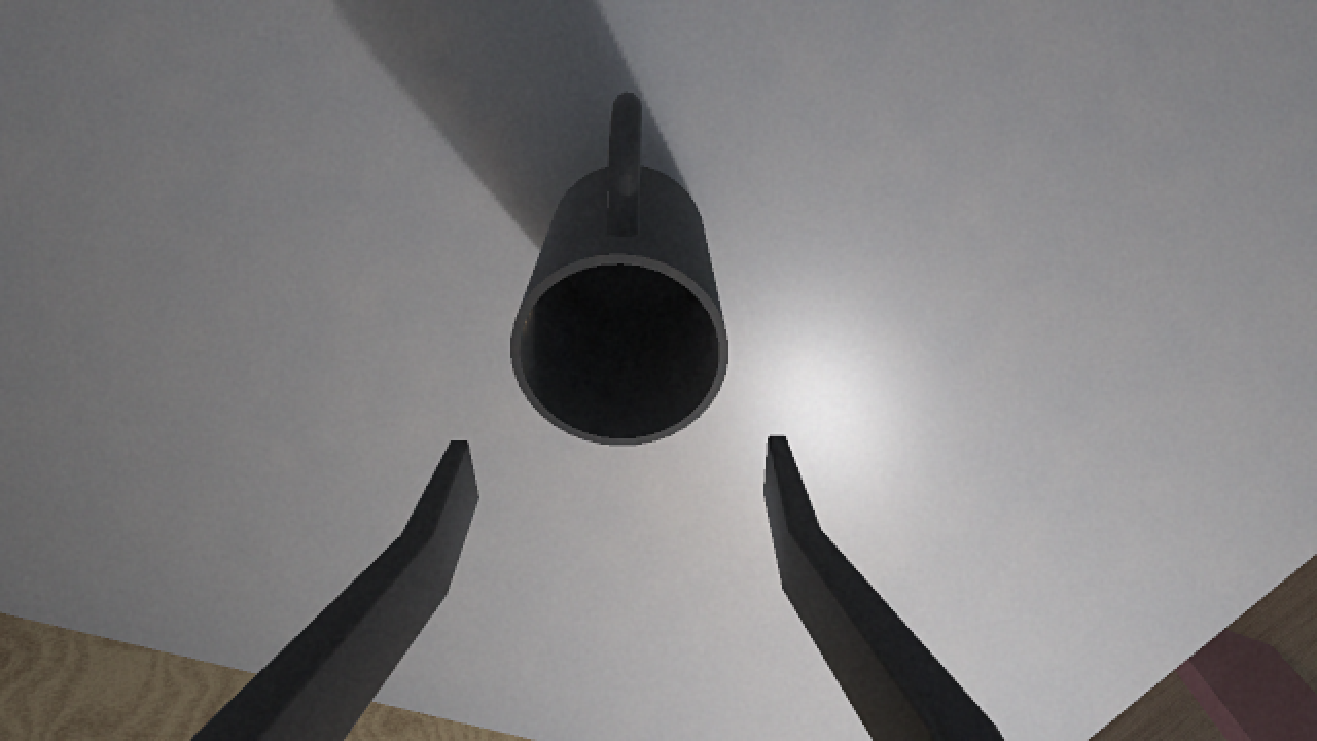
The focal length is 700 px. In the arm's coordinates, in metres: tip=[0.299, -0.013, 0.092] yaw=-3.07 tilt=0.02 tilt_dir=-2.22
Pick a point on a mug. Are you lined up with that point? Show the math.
Mug: at (622, 320)
Where the gripper would land: (633, 214)
Offset right in the image: about -0.006 m
Offset up in the image: about -0.046 m
Image right, in the arm's axes = (cos(yaw), sin(yaw)) = (cos(-3.07), sin(-3.07)) = (-0.997, -0.072)
Image up, in the arm's axes = (-sin(yaw), cos(yaw)) = (0.072, -0.997)
Move = offset right * image right + offset up * image up = -0.006 * (-0.997, -0.072) + (-0.046) * (0.072, -0.997) = (0.003, 0.046) m
Goal = tip + move = (0.299, -0.013) + (0.003, 0.046) = (0.302, 0.033) m
Distance to move = sqrt(0.003^2 + 0.046^2) = 0.046 m
Lined up (within 0.02 m)? 0.046 >= 0.02, so no
